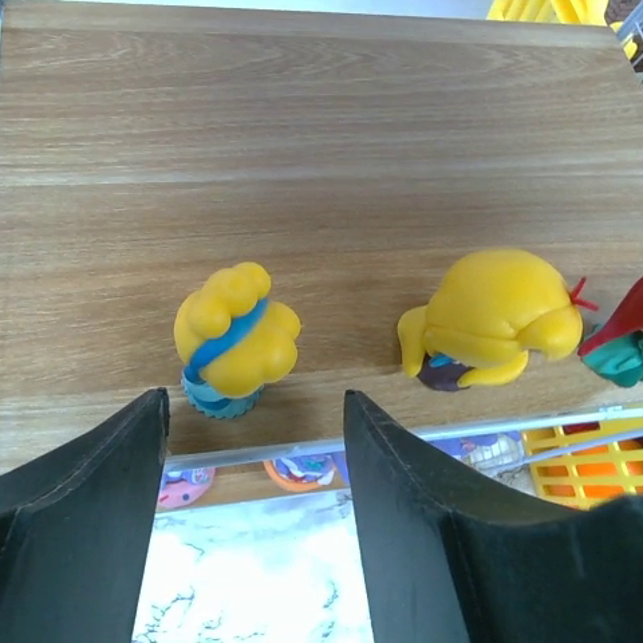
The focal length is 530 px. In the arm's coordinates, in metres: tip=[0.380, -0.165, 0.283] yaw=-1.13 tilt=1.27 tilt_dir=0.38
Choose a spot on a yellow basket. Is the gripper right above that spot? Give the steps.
Yellow basket: at (590, 476)
Spot straight below the gripper: (254, 394)
Gap right in the picture ≈ 0.260 m
Gap up in the picture ≈ 0.002 m
Picture right, in the arm's axes = (cos(yaw), sin(yaw)) = (cos(-1.13), sin(-1.13)) = (0.427, -0.904)
Picture up, in the arm's axes = (-sin(yaw), cos(yaw)) = (0.904, 0.427)
Move = gap right × picture right + gap up × picture up = 0.260 × (0.427, -0.904) + 0.002 × (0.904, 0.427) = (0.113, -0.234) m
Goal = tip + move = (0.380, -0.165) + (0.113, -0.234) = (0.493, -0.399) m
Length of the move = √(0.113² + (-0.234)²) = 0.260 m
Lined up (within 0.02 m)? 0.260 ≥ 0.02, so no
